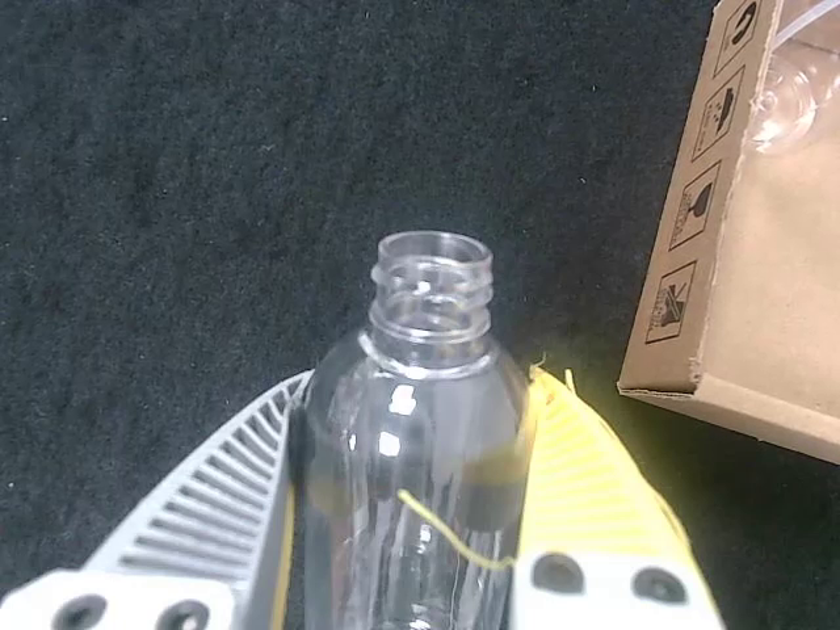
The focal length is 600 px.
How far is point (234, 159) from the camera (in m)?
0.201
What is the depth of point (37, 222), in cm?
19.7
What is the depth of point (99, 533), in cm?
18.5
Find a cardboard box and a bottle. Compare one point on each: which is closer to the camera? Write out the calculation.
Cardboard box: at (733, 348), depth ≈ 20.0 cm
Bottle: at (415, 403), depth ≈ 10.2 cm
Compare the depths: 10.2 < 20.0
Answer: bottle
